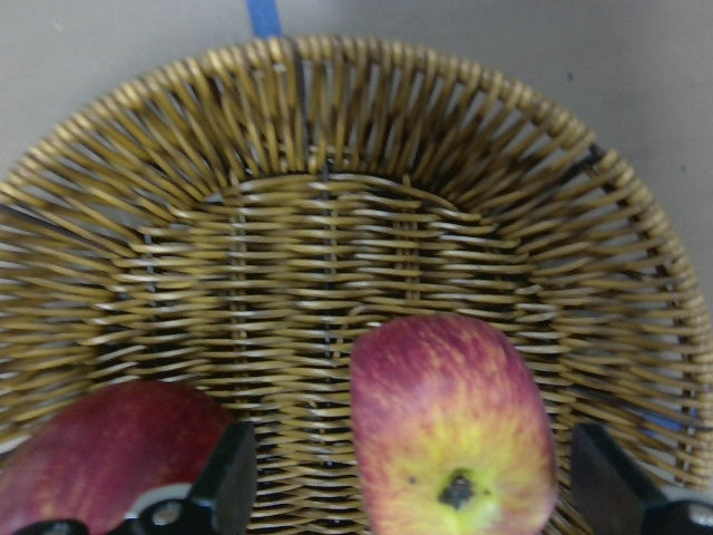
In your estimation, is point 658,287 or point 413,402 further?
point 658,287

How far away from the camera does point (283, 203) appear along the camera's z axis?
0.606ft

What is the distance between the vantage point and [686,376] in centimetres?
17.0

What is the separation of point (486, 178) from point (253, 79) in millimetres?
85

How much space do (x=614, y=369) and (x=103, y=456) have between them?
0.550 ft

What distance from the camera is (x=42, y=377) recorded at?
181mm

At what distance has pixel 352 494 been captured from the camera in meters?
0.21

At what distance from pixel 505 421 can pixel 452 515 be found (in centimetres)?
2.8

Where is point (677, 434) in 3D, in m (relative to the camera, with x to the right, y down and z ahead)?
(0.108, 0.057, 0.174)

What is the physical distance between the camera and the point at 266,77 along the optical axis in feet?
0.52

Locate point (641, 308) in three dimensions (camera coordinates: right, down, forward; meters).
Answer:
(0.095, 0.014, 0.175)

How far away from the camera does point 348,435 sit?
200 millimetres

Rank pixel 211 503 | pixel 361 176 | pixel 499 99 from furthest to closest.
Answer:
1. pixel 361 176
2. pixel 499 99
3. pixel 211 503

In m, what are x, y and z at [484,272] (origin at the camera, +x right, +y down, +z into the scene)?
(0.046, 0.002, 0.192)

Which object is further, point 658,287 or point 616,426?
point 616,426

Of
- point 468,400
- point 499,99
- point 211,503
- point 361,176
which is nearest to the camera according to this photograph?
point 211,503

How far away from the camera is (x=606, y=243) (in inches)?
6.95

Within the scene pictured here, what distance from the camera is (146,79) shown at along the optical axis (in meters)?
0.15

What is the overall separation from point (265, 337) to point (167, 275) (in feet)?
0.14

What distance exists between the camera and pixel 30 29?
17.6cm

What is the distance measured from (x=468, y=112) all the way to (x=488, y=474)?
4.27 inches

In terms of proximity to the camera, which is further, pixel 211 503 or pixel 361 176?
pixel 361 176
